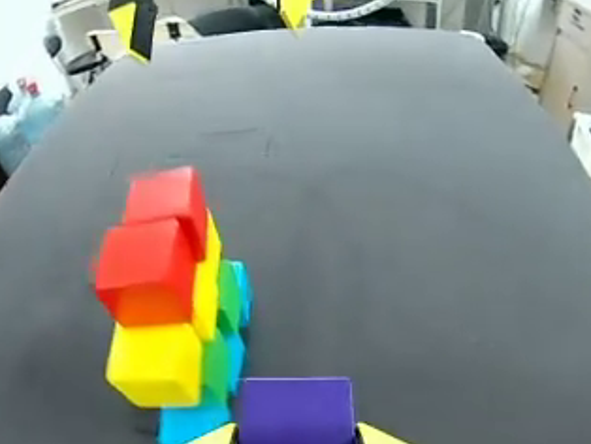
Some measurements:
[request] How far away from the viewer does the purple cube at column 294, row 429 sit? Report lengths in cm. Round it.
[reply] 9 cm, roughly.
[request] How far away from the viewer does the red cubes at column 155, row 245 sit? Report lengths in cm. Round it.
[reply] 14 cm, roughly.
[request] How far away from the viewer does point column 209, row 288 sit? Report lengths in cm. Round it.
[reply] 18 cm, roughly.
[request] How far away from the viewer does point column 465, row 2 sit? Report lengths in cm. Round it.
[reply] 236 cm, roughly.
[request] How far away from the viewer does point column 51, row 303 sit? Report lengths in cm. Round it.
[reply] 27 cm, roughly.
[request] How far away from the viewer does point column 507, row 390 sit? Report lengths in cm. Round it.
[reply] 20 cm, roughly.
